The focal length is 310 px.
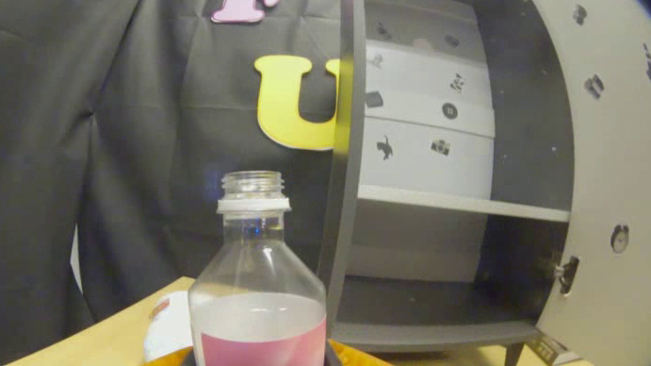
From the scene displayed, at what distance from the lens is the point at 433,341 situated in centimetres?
32.7

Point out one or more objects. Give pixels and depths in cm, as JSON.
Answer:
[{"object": "bottle", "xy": [257, 343], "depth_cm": 9.3}, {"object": "open cabinet", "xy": [442, 164], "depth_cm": 64.1}]

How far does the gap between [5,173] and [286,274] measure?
844mm

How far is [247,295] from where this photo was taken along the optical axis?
10.1 centimetres

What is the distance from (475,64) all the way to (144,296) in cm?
127.7

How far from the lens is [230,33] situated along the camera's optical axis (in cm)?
84.9

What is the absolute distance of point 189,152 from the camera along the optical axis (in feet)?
2.597

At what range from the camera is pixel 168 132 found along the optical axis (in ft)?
2.627

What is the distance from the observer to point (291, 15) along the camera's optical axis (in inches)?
34.95

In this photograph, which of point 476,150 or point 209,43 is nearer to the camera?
point 476,150

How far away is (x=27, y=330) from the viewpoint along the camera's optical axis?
0.437 meters

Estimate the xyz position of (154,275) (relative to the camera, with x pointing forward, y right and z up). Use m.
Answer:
(0.810, -0.536, -0.342)

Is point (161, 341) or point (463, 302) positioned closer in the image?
point (161, 341)

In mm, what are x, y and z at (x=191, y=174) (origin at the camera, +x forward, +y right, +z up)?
(787, -374, 28)

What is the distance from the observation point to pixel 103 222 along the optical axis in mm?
770

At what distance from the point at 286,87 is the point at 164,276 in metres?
0.766

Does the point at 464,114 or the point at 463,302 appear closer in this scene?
the point at 463,302

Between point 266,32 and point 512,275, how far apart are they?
3.297 ft
